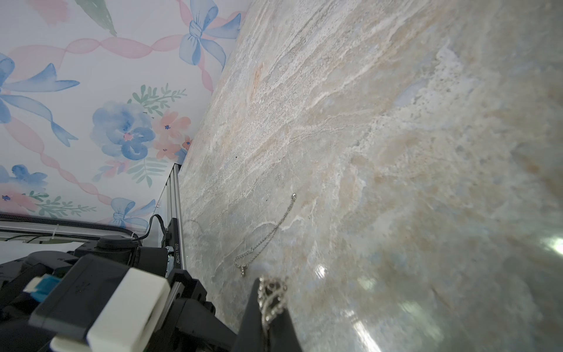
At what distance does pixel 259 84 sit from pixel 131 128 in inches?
16.06

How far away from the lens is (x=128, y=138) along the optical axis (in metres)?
0.529

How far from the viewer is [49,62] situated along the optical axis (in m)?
0.397

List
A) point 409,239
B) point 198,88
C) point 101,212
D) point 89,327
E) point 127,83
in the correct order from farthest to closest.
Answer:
point 101,212 → point 198,88 → point 127,83 → point 409,239 → point 89,327

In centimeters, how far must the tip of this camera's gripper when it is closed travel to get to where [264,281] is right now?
0.8

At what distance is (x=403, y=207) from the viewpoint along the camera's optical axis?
11.7cm

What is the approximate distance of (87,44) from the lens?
0.405 metres

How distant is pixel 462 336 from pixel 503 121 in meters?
0.094

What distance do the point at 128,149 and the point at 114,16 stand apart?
0.285m

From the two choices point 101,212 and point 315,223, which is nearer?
point 315,223

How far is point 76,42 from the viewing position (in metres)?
0.398

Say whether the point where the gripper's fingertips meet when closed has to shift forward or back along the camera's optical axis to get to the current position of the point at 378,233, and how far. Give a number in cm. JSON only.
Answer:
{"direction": "forward", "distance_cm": 2.8}

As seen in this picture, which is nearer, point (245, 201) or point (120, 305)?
point (120, 305)

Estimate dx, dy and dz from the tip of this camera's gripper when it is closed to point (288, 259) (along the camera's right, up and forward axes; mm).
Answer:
(16, -18, 79)

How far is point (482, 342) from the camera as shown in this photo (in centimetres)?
8.3

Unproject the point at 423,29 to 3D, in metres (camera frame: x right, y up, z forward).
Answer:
(0.105, 0.093, 0.133)

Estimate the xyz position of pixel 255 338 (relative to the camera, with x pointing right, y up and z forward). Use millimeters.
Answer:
(-4, -47, 61)

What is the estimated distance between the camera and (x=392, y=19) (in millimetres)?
153

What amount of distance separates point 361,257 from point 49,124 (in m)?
0.663

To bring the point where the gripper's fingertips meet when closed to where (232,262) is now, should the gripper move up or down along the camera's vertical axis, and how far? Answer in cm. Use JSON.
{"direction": "down", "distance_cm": 4.8}

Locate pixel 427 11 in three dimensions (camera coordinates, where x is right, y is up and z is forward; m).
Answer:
(0.108, 0.104, 0.134)

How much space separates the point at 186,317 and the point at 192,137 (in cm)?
52.2

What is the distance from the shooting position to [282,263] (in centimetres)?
17.8

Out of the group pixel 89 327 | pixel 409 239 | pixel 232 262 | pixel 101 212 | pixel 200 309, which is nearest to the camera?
pixel 89 327

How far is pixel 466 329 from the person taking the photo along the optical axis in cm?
8.7

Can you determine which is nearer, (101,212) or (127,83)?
(127,83)

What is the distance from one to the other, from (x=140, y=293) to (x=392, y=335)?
0.134 m
